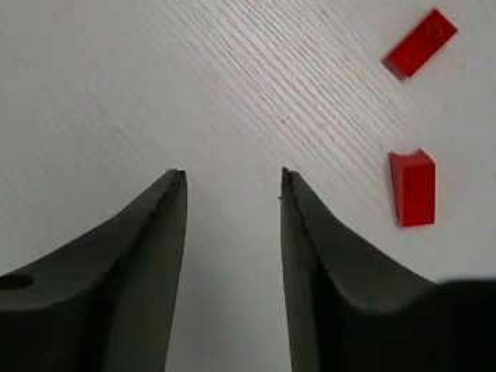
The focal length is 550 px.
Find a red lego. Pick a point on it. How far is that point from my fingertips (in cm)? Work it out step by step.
Where the fingertips would meet: pixel (232, 184), depth ≈ 14.9 cm
Red lego: pixel (413, 171), depth ≈ 25.5 cm
Forward = object depth - fingertip depth = 25.5 - 14.9 = 10.6 cm
Right of the fingertips ≈ 7.9 cm
Down from the fingertips ≈ 0.6 cm
Distance = sqrt(forward^2 + right^2 + down^2) = sqrt(10.6^2 + 7.9^2 + 0.6^2) = 13.2 cm
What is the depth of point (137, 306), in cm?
8.9
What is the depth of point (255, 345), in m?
0.262
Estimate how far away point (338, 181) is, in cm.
26.8
